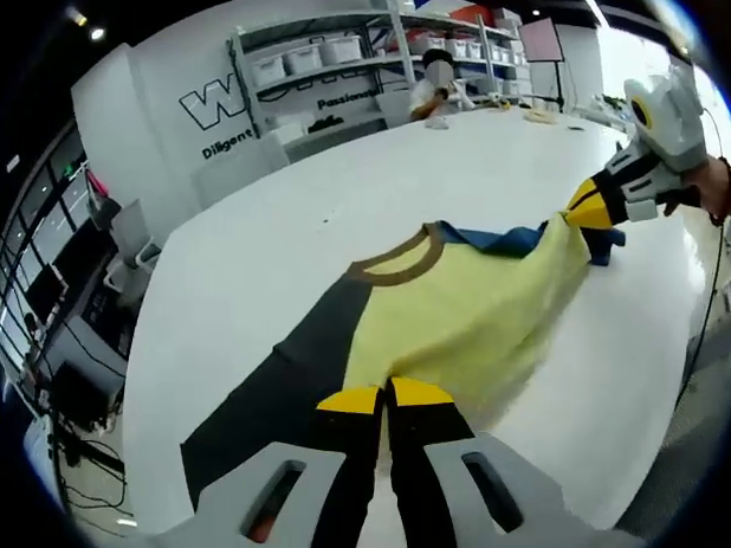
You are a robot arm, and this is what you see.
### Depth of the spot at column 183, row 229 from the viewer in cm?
about 72.6 cm

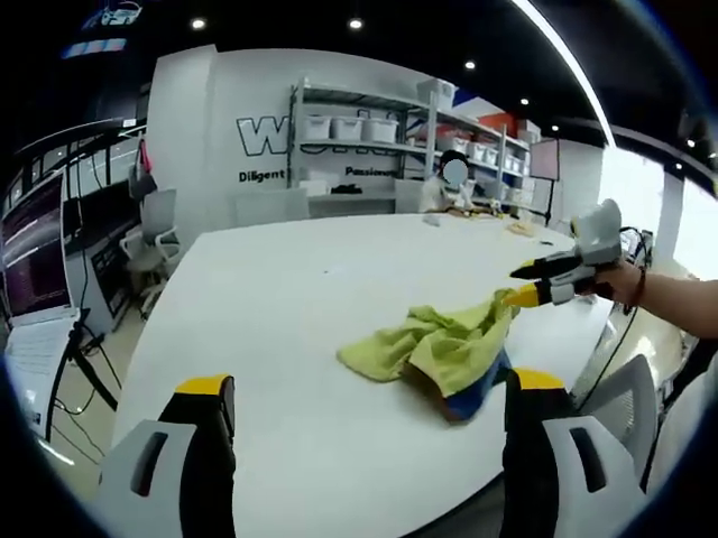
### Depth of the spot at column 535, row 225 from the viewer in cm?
about 153.3 cm

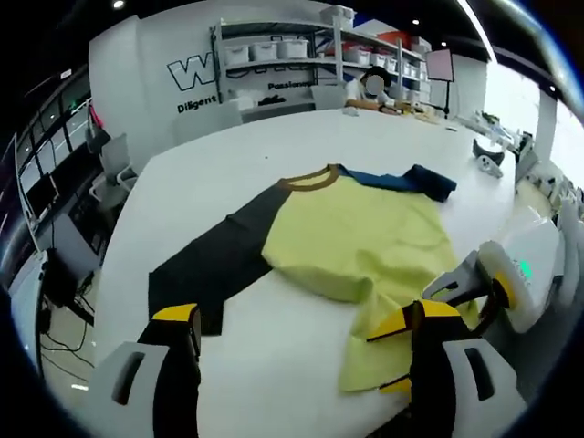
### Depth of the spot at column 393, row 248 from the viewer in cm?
about 24.5 cm

